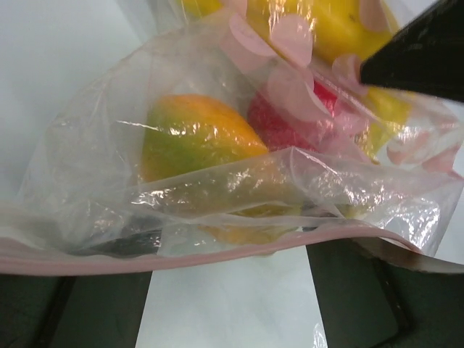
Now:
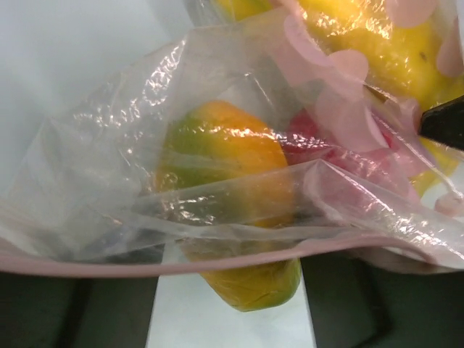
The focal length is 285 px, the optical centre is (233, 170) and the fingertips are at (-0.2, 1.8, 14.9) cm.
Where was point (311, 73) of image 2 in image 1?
[259, 63]
